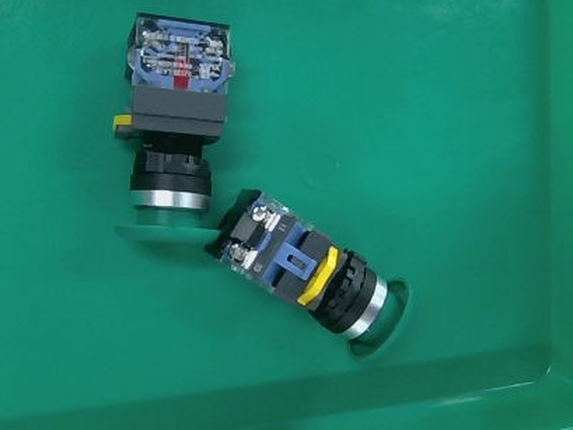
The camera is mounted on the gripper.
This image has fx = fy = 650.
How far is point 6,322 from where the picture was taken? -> 24.3 cm
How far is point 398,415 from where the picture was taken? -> 28.1 cm
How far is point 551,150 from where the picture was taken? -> 30.1 cm
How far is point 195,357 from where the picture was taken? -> 26.3 cm
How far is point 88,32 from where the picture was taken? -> 24.5 cm
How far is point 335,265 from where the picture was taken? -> 23.1 cm
